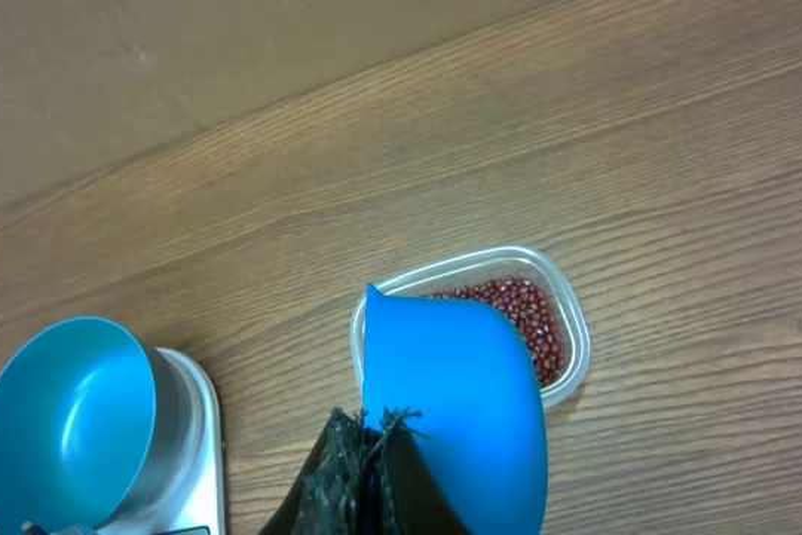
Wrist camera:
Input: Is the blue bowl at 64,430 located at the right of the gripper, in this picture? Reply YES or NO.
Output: NO.
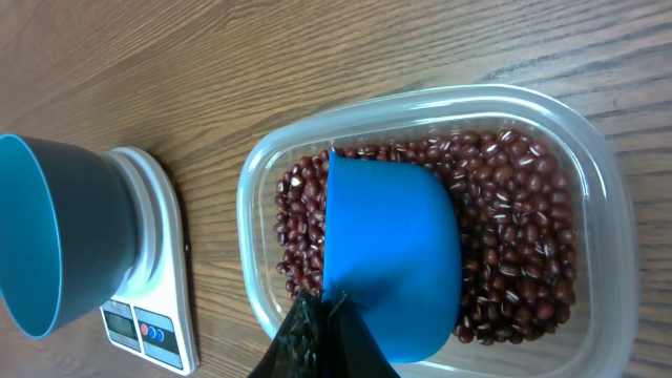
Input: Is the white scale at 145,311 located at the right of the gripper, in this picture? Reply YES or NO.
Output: NO.
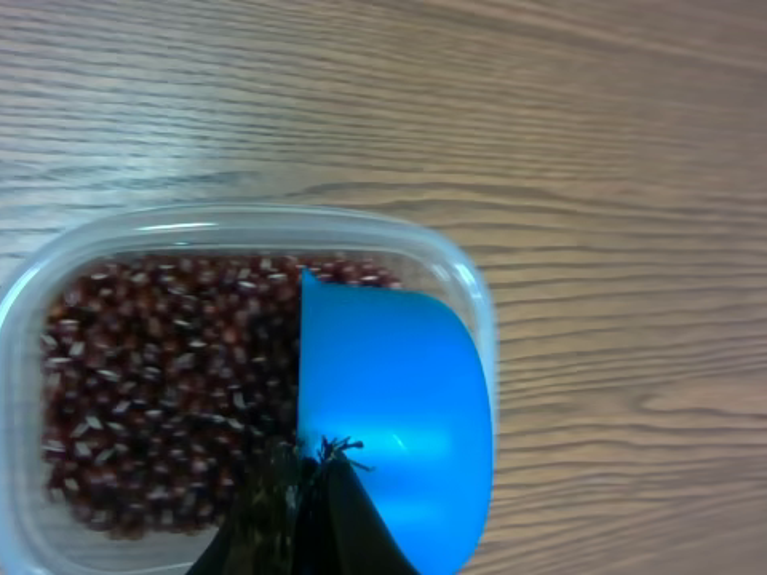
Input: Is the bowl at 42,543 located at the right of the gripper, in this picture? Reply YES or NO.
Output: NO.
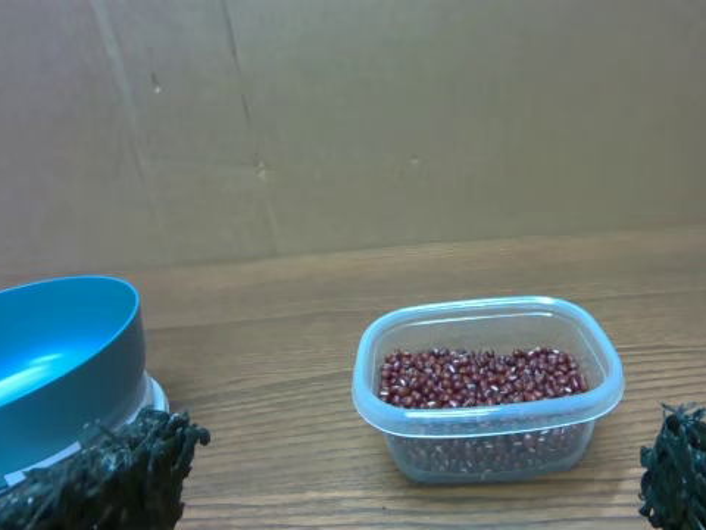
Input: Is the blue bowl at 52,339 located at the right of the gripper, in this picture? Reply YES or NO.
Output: NO.
